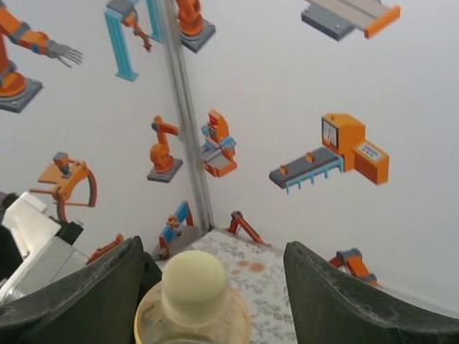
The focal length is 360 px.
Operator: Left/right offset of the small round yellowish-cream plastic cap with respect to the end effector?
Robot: Left: 0.8cm
